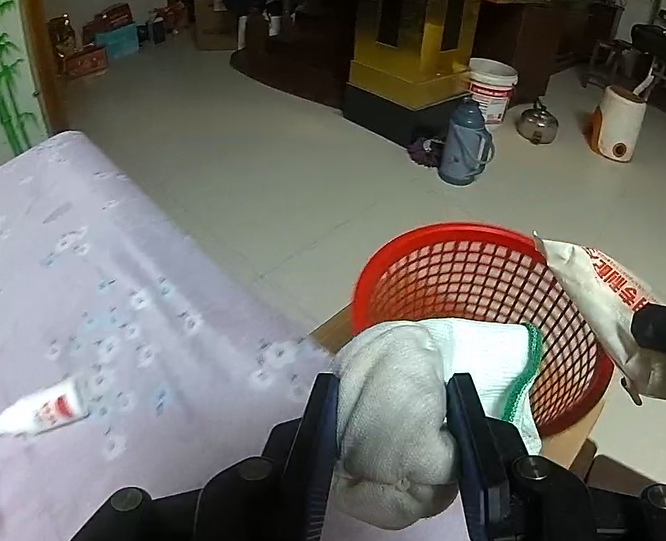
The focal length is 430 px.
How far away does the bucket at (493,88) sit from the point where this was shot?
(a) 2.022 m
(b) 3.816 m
(a) 2.022 m
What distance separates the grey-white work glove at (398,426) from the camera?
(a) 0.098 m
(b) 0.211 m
(a) 0.098 m
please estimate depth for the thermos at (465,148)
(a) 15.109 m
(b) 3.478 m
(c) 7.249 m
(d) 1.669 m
(d) 1.669 m
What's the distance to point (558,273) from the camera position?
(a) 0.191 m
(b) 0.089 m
(a) 0.191 m
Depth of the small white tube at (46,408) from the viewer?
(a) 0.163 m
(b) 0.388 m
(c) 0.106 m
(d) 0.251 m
(d) 0.251 m
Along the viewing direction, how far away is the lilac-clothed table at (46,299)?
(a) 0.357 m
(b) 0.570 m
(a) 0.357 m
